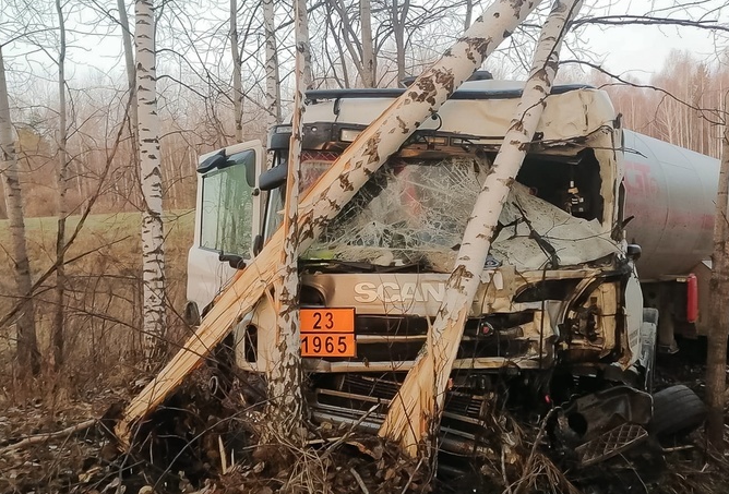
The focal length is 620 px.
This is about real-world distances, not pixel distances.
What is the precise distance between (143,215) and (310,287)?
11.3 ft

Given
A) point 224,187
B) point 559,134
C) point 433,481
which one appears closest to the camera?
point 433,481

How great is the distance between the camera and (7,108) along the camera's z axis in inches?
321

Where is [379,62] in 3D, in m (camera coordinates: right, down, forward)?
(0.37, -4.57, 15.32)

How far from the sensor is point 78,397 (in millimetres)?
6130

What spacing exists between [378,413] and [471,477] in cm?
69

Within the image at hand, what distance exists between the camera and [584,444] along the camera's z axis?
3.89 metres

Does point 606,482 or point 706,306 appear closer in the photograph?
point 606,482

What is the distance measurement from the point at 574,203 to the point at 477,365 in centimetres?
159

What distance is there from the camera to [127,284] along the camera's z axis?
7.69m

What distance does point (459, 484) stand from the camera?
3.73 meters

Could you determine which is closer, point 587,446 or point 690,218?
point 587,446

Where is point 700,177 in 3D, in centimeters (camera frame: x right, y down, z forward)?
(416, -87, 760)

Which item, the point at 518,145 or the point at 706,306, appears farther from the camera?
the point at 706,306

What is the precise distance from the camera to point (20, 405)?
604 centimetres

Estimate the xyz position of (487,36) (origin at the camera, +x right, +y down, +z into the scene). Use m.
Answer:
(0.76, -1.30, 3.81)

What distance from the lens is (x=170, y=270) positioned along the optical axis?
1362 cm

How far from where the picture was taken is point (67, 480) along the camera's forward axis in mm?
3912

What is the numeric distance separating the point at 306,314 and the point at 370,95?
1745 mm

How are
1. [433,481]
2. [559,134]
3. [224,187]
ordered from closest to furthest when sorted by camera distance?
1. [433,481]
2. [559,134]
3. [224,187]

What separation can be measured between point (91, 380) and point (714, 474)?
225 inches

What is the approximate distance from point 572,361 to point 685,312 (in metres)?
3.98

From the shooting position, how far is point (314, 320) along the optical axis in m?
4.00
